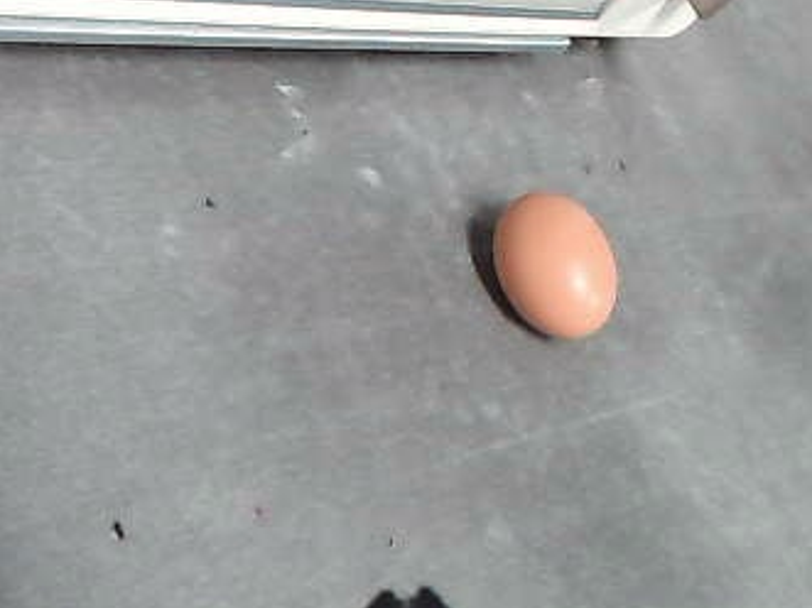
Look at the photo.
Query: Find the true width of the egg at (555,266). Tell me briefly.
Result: The egg at (555,266) measures 46 millimeters across.
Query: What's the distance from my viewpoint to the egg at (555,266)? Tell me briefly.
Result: Looking through the camera, the egg at (555,266) is about 417 millimeters away.
